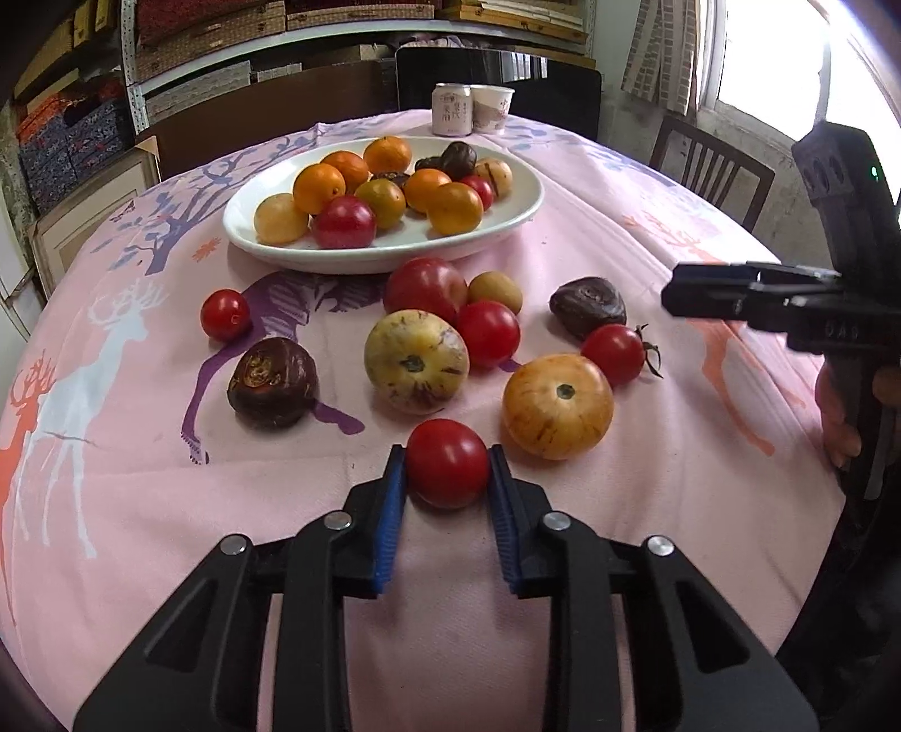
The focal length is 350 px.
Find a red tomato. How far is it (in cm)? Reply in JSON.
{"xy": [445, 456], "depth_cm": 10.6}
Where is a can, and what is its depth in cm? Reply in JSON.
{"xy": [451, 100], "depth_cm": 40.8}
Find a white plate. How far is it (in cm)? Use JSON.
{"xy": [383, 260], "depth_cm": 17.1}
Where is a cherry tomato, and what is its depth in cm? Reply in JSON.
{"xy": [226, 311], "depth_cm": 15.7}
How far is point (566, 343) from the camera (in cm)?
17.4
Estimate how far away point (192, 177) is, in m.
0.393
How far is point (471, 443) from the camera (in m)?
0.110
